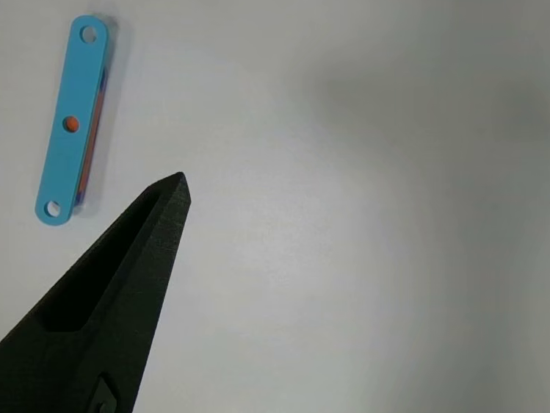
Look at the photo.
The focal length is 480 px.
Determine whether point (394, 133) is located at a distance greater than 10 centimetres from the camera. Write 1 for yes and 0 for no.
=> 1
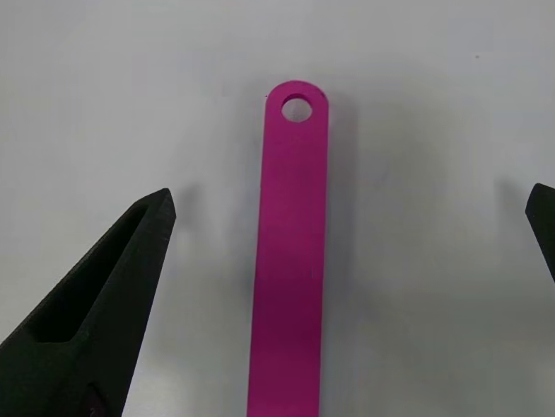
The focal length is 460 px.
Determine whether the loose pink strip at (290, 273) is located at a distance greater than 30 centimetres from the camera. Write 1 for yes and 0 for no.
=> 0
